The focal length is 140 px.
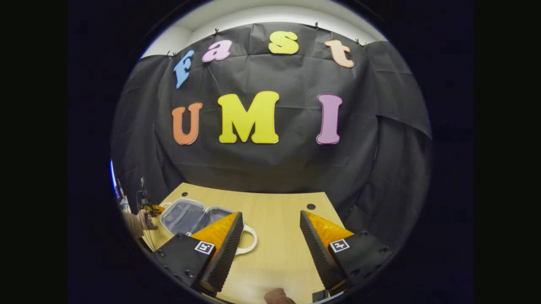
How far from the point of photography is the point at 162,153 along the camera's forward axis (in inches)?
36.73

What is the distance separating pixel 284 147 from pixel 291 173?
0.612ft

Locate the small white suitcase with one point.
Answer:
(186,216)

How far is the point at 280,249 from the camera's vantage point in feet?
1.582

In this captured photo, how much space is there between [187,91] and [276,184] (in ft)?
3.081

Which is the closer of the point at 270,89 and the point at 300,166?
the point at 270,89

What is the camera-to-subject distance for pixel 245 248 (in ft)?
1.517

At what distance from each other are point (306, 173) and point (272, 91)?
55.8 centimetres

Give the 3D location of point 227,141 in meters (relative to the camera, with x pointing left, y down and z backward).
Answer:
(0.235, -0.155, -0.767)

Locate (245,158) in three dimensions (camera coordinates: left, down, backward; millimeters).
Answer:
(126, -38, -780)

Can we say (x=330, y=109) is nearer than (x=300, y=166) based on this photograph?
Yes

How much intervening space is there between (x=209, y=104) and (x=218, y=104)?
64 mm

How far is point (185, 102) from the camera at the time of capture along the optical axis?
738 millimetres

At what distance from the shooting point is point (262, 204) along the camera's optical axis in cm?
78.7

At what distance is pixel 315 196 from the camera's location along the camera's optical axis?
85.3cm

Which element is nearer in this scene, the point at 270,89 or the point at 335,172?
the point at 270,89

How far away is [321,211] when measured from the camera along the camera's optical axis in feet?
2.322

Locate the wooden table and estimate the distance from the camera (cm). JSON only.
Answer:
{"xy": [279, 240], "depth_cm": 53.0}

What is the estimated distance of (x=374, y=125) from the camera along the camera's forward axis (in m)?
0.678
